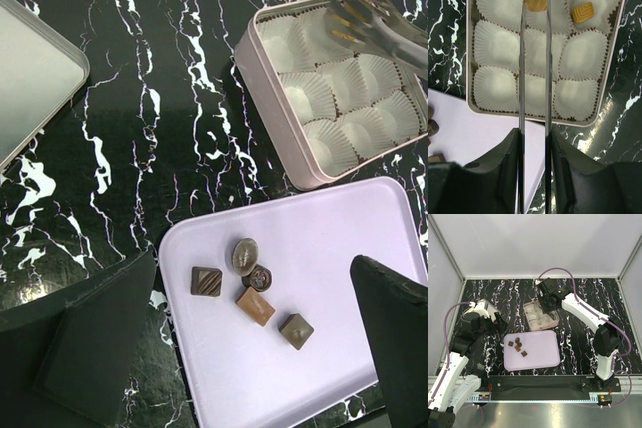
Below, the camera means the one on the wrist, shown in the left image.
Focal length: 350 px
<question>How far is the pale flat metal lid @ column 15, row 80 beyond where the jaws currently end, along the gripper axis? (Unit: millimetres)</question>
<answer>roughly 197 millimetres</answer>
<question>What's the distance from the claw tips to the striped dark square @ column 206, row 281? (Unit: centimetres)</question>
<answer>roughly 18.0 centimetres</answer>
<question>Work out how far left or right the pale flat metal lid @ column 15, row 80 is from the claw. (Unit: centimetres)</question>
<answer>20.7 centimetres to the left</answer>
